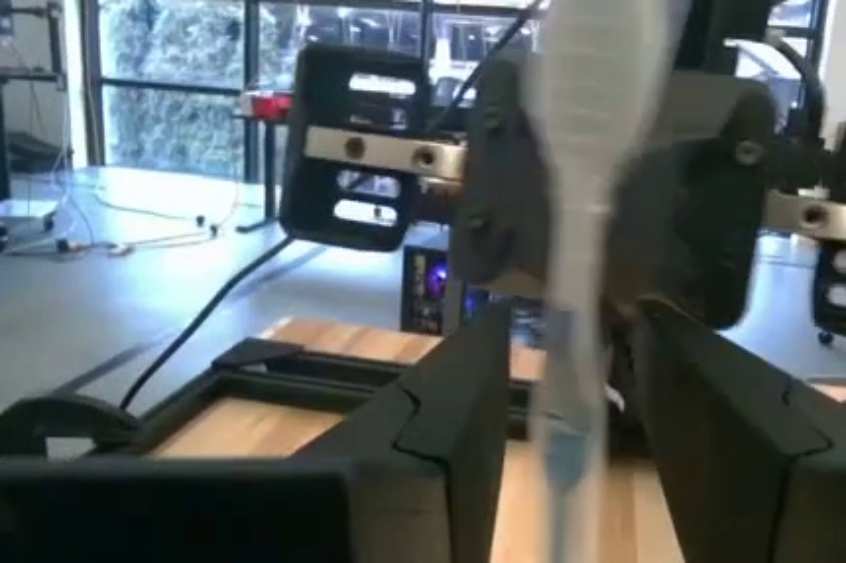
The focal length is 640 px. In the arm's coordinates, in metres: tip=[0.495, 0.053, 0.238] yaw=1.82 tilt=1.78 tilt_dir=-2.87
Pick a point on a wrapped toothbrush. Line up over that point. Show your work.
Wrapped toothbrush: at (599, 89)
Spot straight below the gripper: (577, 334)
Gap right in the picture ≈ -0.002 m
Gap up in the picture ≈ -0.011 m, after correcting for the viewing angle (in raw pixels, the point is above the landing spot)
Picture right, in the arm's axes = (cos(yaw), sin(yaw)) = (cos(1.82), sin(1.82)) = (-0.247, 0.969)
Picture up, in the arm's axes = (-sin(yaw), cos(yaw)) = (-0.969, -0.247)
Move = gap right * picture right + gap up * picture up = -0.002 * (-0.247, 0.969) + (-0.011) * (-0.969, -0.247) = (0.011, 0.001) m
Goal = tip + move = (0.495, 0.053) + (0.011, 0.001) = (0.506, 0.054) m
Distance to move = sqrt(0.011^2 + 0.001^2) = 0.011 m
Lined up already (within 0.02 m)? 0.011 < 0.02, so yes
